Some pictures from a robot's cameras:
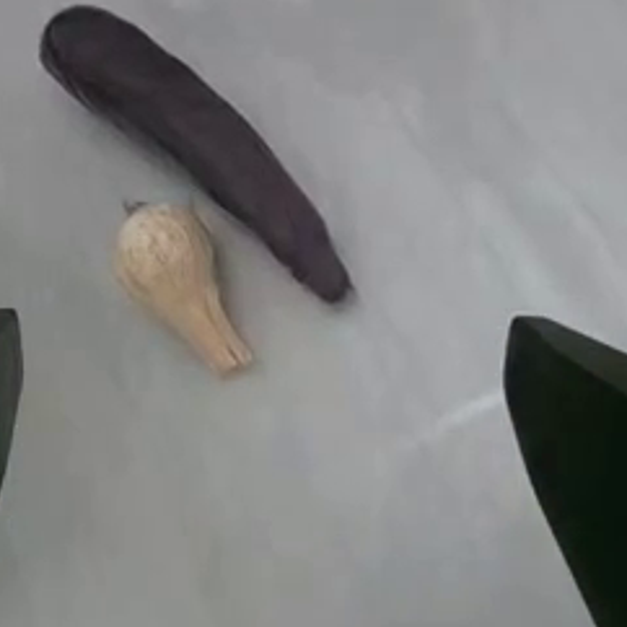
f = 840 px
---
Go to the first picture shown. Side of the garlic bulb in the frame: left.
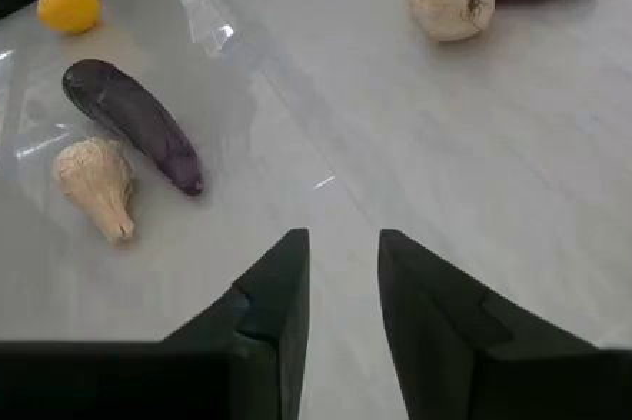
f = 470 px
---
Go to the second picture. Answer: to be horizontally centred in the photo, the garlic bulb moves right.
